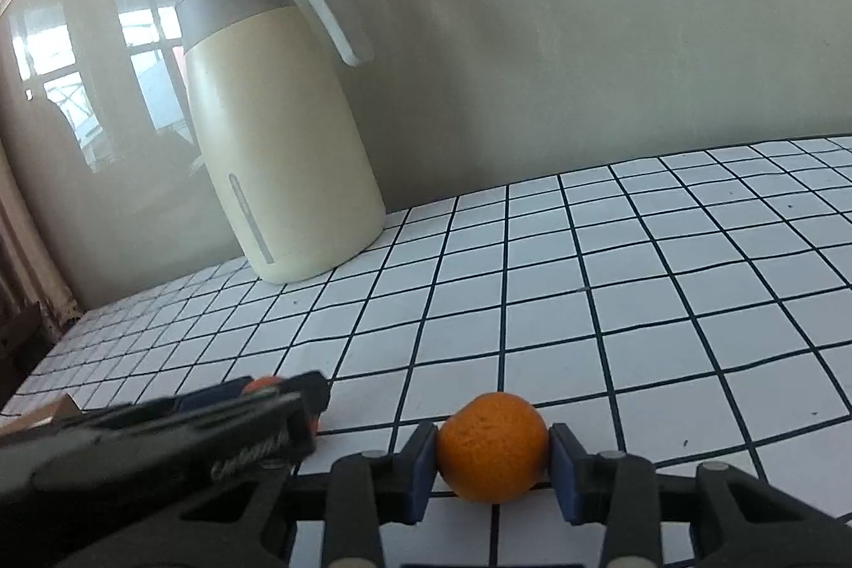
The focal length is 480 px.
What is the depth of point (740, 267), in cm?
23.6
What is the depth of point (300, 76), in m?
0.297
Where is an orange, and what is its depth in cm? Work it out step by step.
Pixel: (492, 446)
Opposite edges: (448, 483), (539, 415)
Span in pixels = sqrt((539 - 448)**2 + (483 - 415)**2) = 114 px
Real span ~ 3.2 cm
Depth = focal length * real span / span in pixels = 480 * 3.2 / 114 = 13.5 cm
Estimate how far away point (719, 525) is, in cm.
6.6
